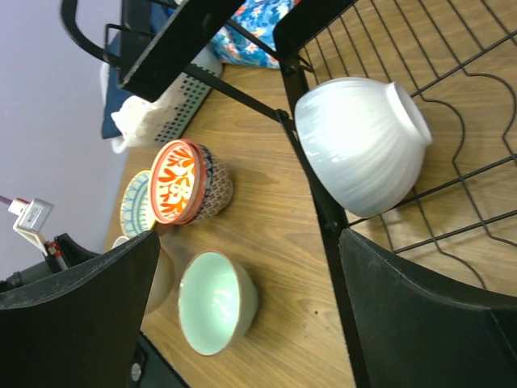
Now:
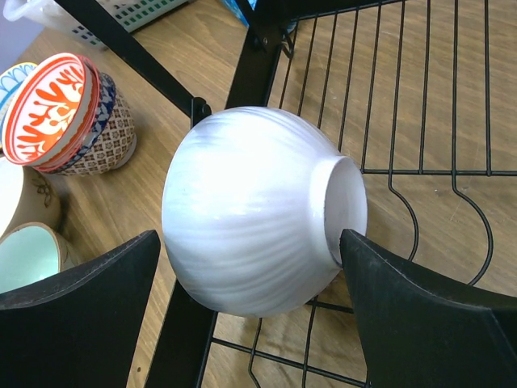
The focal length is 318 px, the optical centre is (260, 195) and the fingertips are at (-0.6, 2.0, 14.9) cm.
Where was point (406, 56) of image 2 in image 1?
[385, 16]
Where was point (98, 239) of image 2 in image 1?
[239, 255]
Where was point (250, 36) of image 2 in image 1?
[282, 68]
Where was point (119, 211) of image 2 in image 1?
[244, 228]
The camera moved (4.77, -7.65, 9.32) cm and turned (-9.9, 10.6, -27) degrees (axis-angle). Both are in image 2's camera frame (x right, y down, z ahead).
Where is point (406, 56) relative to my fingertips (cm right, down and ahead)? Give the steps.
Same point in image 1: (385, 16)
Lens distortion: small
Corrected for the turn = (385, 16) rotated by (9.9, -10.6, 27) degrees = (411, 24)
Shift in y = 24 - 56 = -32 px
Pixels from centre = 24 - 195 = -171 px
Depth = (focal length · move down - pixels from centre · move ahead) / shift = (318 · (-7.65) - (-171) · 9.32) / (-32) = (-2432.7 - (-1593.72)) / (-32) = -838.98 / (-32) = 26.2 cm
Right of the camera ≈ 12.2 cm
Down from the camera ≈ -11.6 cm
Offset = (right, down, depth) - fingertips = (12.2, -11.6, 26.2) - (-0.6, 2.0, 14.9) = (12.8, -13.6, 11.3) cm
If I closed now, would that point be between the fingertips? no
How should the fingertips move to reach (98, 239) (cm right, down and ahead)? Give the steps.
Same point in image 1: (239, 255)
Lens distortion: small
Corrected for the turn = (239, 255) rotated by (9.9, -10.6, 27) degrees = (168, 172)
Shift in x = 168 - 98 = 70 px
Pixels from centre = 168 - 260 = -92 px
Depth = (focal length · move right - pixels from centre · move ahead) / shift = (318 · 4.77 - (-92) · 9.32) / 70 = (1516.86 - (-857.44)) / 70 = 2374.3 / 70 = 33.9 cm
Right of the camera ≈ -17.4 cm
Down from the camera ≈ 4.7 cm
Offset = (right, down, depth) - fingertips = (-17.4, 4.7, 33.9) - (-0.6, 2.0, 14.9) = (-16.8, 2.7, 19.0) cm
If I closed now, would that point be between the fingertips? no
